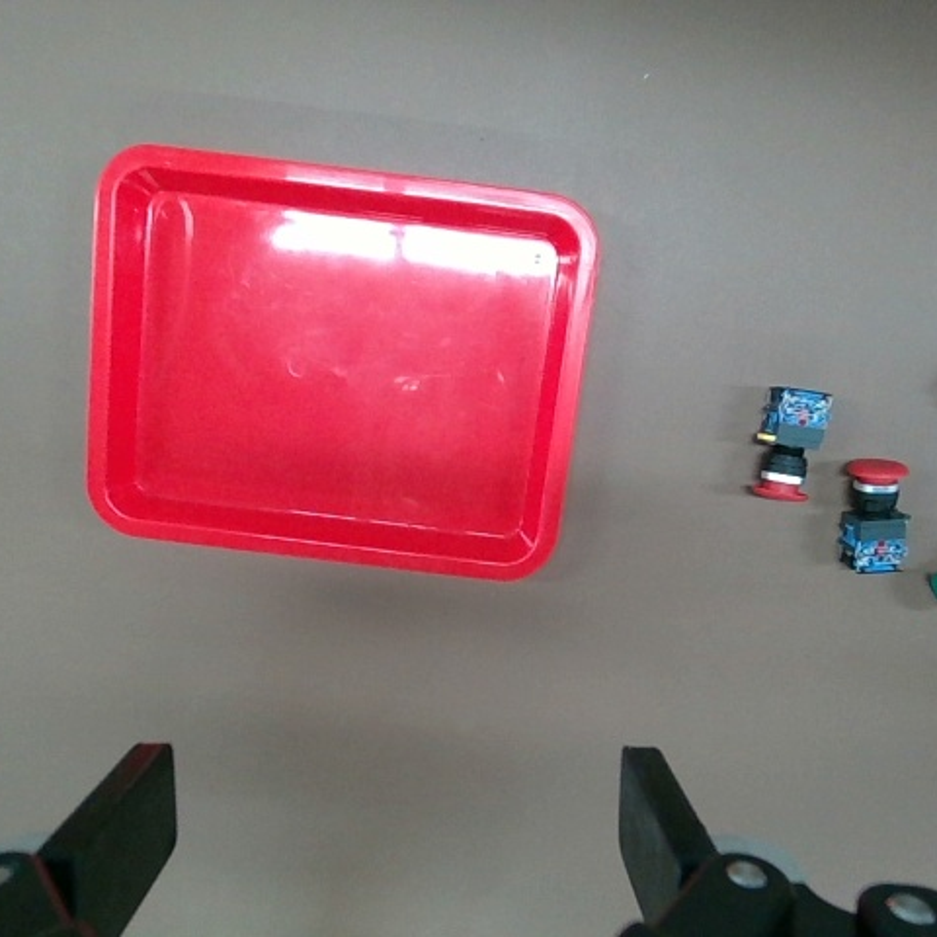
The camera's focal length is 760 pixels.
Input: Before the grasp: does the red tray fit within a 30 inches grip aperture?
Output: yes
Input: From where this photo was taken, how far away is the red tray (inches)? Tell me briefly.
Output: The distance from the camera to the red tray is 21.2 inches.
